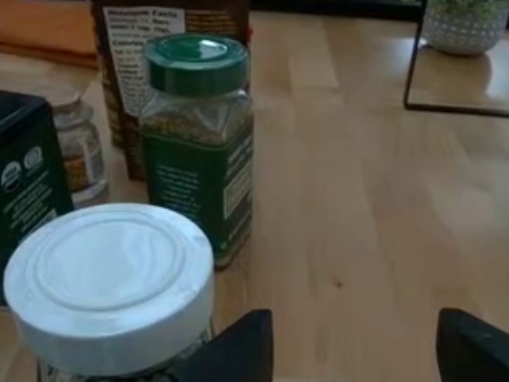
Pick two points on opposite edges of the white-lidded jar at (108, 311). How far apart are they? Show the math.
True span ~ 4.0 cm
Opposite edges: (23, 337), (212, 280)
Span in the image = sqrt((212 - 23)**2 + (337 - 280)**2) = 197 px
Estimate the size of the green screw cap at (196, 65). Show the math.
True span ~ 4.2 cm
Opposite edges: (148, 65), (248, 65)
Span in the image = 248 - 148 = 100 px
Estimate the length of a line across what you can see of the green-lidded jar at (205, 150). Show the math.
True span ~ 5.2 cm
Opposite edges: (143, 150), (252, 150)
Span in the image = 252 - 143 = 109 px
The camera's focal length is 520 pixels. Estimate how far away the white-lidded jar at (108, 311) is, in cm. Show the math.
Depth = focal length * true span / span in the image = 520 * 4.0 / 197 = 10.6 cm
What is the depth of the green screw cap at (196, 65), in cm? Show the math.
Depth = focal length * true span / span in the image = 520 * 4.2 / 100 = 21.8 cm
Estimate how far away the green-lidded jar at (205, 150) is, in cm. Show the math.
Depth = focal length * true span / span in the image = 520 * 5.2 / 109 = 24.8 cm
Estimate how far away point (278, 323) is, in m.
0.249
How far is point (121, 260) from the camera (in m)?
0.116
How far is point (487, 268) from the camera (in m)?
0.294
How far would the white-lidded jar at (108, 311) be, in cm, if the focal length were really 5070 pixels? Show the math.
Depth = focal length * true span / span in the image = 5070 * 4.0 / 197 = 102.9 cm
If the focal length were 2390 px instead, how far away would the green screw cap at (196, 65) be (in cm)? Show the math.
Depth = focal length * true span / span in the image = 2390 * 4.2 / 100 = 100.4 cm
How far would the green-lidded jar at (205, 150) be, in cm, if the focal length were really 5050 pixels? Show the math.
Depth = focal length * true span / span in the image = 5050 * 5.2 / 109 = 240.9 cm
